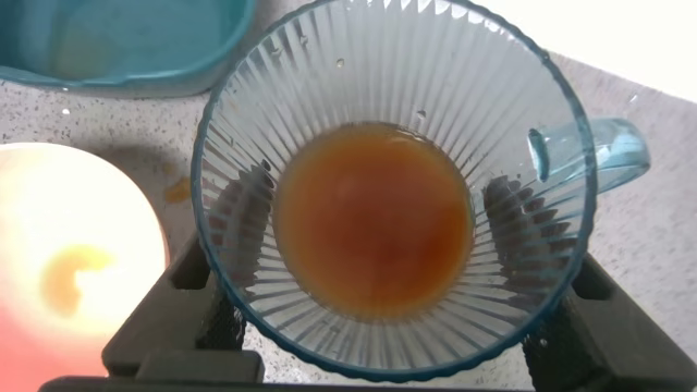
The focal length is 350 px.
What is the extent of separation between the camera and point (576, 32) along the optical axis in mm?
353

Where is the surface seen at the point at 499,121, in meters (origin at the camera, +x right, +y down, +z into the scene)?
(0.045, -0.023, 0.104)

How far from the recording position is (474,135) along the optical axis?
0.371 feet

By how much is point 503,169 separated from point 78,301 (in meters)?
0.279

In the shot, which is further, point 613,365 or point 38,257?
point 38,257

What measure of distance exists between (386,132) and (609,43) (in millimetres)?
367

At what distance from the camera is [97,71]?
11.15 inches

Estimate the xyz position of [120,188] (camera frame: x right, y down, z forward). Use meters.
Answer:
(-0.138, -0.007, 0.215)

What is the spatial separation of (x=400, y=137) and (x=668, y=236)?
14.94 inches

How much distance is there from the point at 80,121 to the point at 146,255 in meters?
0.126

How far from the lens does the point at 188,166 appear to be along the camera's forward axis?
0.281 meters

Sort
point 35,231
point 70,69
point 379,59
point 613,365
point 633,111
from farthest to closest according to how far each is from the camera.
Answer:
point 633,111
point 70,69
point 35,231
point 379,59
point 613,365

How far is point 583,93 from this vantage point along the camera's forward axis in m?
0.373

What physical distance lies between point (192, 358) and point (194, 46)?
306 mm

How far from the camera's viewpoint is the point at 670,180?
1.202 feet

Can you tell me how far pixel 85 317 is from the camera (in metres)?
0.238

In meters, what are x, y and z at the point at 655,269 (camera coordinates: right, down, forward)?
(0.298, 0.067, 0.337)

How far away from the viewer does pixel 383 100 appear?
121 mm

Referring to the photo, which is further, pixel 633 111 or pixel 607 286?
pixel 633 111

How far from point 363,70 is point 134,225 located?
20.3 centimetres

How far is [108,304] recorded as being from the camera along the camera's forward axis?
0.793 ft

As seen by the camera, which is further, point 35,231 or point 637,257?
point 637,257

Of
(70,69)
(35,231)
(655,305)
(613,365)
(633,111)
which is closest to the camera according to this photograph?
(613,365)
